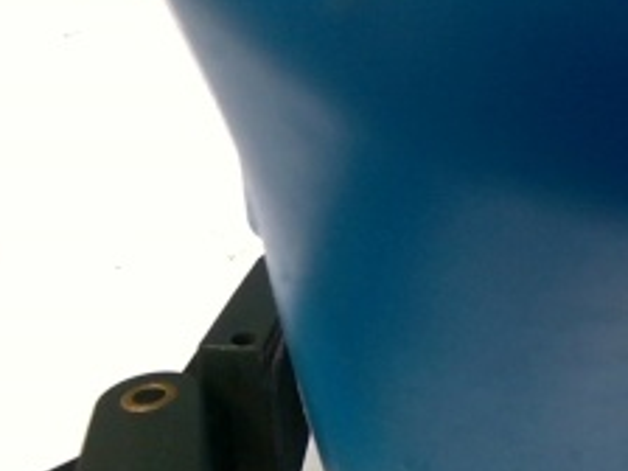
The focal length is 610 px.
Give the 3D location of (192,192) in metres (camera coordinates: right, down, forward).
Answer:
(-0.046, -0.017, 0.248)

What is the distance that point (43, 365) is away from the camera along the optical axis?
20.1 cm

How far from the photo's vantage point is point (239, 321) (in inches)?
3.53

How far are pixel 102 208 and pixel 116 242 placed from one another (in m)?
0.02

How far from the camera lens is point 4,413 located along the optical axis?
0.19 meters

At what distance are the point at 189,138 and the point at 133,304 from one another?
0.282 ft

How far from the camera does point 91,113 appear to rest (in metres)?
0.29

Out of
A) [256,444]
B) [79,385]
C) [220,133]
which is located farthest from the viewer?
[220,133]

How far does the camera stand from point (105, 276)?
0.22 meters

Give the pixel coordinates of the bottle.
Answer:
(606, 264)

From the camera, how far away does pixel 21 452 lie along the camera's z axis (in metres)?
0.18

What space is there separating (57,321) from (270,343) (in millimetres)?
150

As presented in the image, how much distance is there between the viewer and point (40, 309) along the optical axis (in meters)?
0.22

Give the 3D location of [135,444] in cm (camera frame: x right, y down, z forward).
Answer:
(-1.9, 2.3, 7.0)

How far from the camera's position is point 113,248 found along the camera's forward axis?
0.761ft

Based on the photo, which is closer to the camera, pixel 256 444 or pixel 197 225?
pixel 256 444

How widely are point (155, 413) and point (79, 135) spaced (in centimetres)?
22.9

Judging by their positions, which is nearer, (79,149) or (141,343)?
(141,343)
